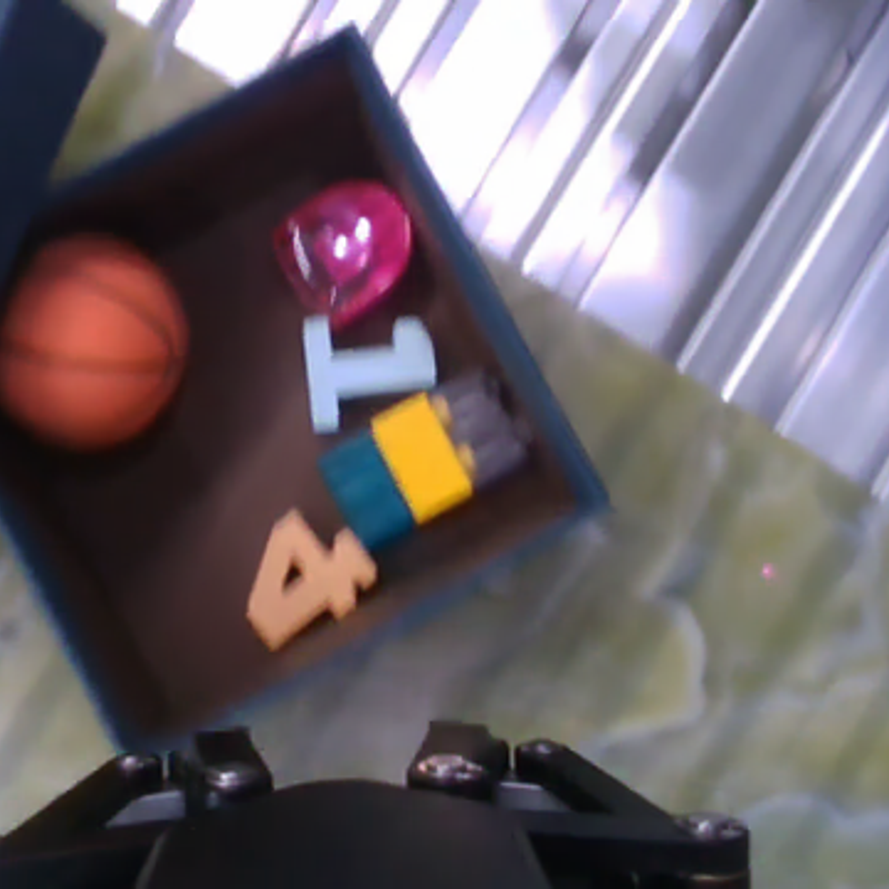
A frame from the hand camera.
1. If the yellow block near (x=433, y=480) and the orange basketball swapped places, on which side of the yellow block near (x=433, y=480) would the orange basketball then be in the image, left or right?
Right.
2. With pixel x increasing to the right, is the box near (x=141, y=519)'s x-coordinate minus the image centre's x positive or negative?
Negative.
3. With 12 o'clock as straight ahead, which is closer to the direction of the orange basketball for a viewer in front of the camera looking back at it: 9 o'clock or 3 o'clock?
3 o'clock.
